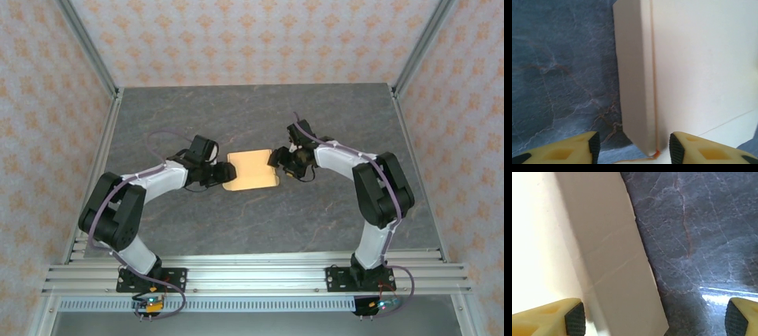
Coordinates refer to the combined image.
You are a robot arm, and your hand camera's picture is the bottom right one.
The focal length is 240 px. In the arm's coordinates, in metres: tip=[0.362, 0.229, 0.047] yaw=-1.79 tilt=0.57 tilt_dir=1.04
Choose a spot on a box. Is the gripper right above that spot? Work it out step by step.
Box: at (517, 245)
Going straight down, the gripper lands at: (684, 276)
Offset right in the image: about -0.061 m
Offset up in the image: about 0.019 m
Image right, in the arm's axes = (cos(yaw), sin(yaw)) = (cos(-1.79), sin(-1.79)) = (-0.217, -0.976)
Image up, in the arm's axes = (-sin(yaw), cos(yaw)) = (0.976, -0.217)
Move = offset right * image right + offset up * image up = -0.061 * (-0.217, -0.976) + 0.019 * (0.976, -0.217) = (0.032, 0.055) m
Goal = tip + move = (0.362, 0.229) + (0.032, 0.055) = (0.394, 0.284) m
Distance to move = sqrt(0.032^2 + 0.055^2) = 0.064 m
Lined up (within 0.02 m)? 0.064 >= 0.02, so no
